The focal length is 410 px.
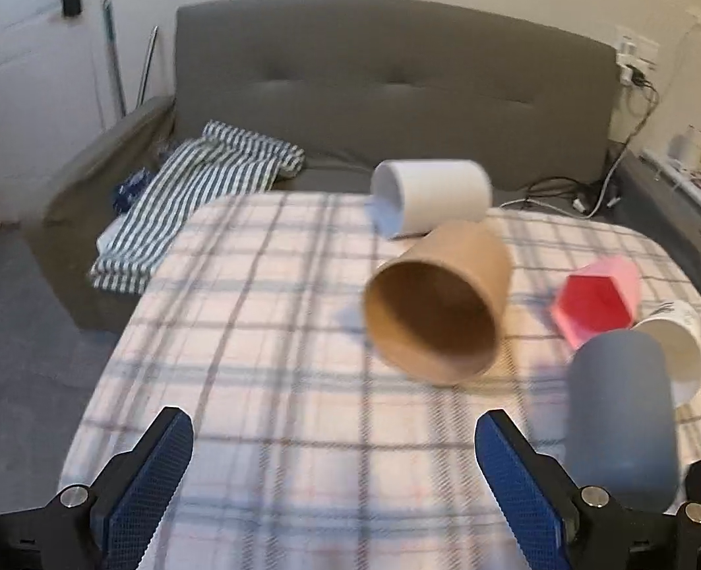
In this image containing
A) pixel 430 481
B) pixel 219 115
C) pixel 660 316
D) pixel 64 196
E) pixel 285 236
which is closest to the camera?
pixel 430 481

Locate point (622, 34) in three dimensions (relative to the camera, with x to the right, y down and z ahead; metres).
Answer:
(0.775, -0.717, 0.792)

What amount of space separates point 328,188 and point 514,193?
1.526 feet

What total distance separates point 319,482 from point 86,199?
76.5 centimetres

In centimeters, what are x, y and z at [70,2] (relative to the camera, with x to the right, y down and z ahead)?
(-84.4, -89.5, 79.6)

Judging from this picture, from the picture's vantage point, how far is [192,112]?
939 mm

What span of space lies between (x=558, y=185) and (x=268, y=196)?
0.835 m

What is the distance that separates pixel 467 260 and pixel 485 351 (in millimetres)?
62

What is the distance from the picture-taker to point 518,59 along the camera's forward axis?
812 mm

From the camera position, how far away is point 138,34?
901 millimetres

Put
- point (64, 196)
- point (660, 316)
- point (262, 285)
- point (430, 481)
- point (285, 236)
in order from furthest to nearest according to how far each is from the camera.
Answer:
point (64, 196) → point (285, 236) → point (262, 285) → point (660, 316) → point (430, 481)

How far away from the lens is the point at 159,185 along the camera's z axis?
0.750 m

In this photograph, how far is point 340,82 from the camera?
0.888 m

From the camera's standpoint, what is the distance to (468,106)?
2.907 ft

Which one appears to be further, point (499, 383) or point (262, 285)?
point (262, 285)

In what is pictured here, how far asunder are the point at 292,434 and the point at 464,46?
93.3cm

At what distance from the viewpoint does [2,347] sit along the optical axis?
86.7cm

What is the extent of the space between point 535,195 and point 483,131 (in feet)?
0.680

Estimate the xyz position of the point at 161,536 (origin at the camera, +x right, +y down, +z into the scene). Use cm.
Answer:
(-9.5, 12.7, 16.1)

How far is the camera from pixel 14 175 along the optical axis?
1205 millimetres

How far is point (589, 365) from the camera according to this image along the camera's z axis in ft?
0.677

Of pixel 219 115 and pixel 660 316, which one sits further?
pixel 219 115
